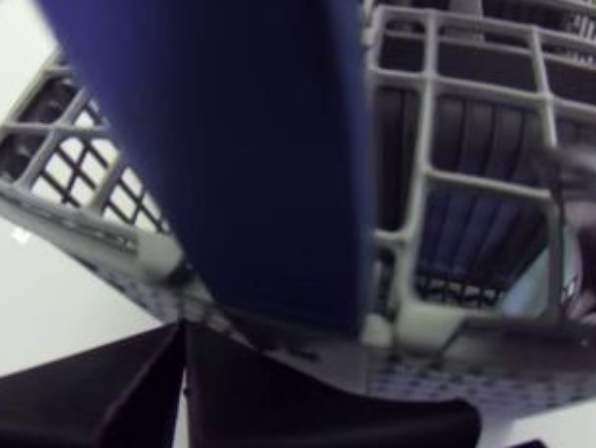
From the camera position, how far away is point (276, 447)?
0.127 ft

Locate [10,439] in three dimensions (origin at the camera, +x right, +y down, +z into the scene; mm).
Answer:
(-27, 22, 32)

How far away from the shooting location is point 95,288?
19.6 cm

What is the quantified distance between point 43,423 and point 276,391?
0.101 feet

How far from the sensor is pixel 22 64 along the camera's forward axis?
321 mm

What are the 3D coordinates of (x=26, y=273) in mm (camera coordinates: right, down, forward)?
(-149, 29, 208)

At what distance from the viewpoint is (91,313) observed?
0.622ft

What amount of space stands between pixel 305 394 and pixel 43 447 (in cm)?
3.4

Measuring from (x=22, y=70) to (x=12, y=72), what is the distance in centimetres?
1.3

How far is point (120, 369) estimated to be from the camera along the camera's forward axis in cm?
6.4

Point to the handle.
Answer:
[205,93]

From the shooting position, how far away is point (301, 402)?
52 millimetres

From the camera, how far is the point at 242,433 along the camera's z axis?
0.134 feet

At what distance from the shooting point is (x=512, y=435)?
5.46 inches
